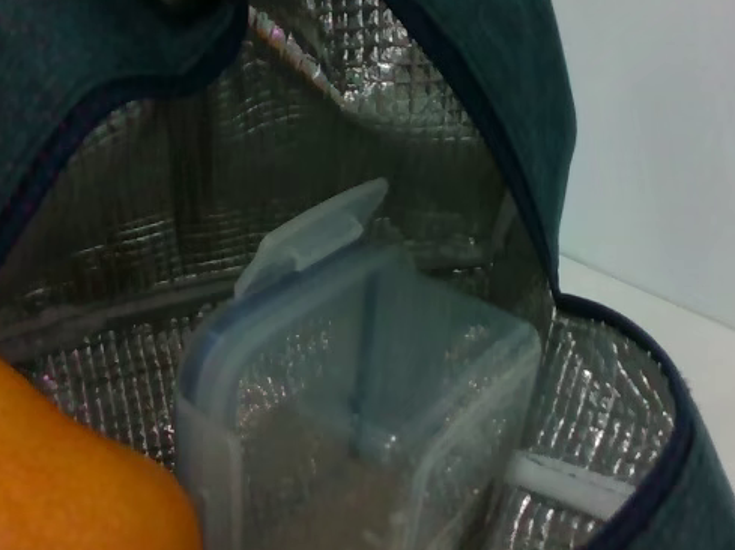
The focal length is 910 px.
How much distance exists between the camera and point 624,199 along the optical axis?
59.8 cm

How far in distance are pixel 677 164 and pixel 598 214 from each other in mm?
89

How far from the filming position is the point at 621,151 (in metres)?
0.587

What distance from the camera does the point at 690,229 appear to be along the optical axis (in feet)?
1.812

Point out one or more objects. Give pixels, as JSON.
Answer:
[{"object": "lunch box", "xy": [350, 435]}]

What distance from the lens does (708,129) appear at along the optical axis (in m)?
0.516

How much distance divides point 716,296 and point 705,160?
0.086m

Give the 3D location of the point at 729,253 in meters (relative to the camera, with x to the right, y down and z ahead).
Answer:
(0.212, -0.013, 0.528)

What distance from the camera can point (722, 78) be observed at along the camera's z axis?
497 mm

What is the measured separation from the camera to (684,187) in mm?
546

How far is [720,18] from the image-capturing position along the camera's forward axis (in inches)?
19.15

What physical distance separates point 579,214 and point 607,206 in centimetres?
3.3

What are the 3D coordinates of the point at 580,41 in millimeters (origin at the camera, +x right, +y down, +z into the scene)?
(140, -153, 591)

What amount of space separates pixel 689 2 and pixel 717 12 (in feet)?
0.068

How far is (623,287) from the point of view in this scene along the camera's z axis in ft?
2.049
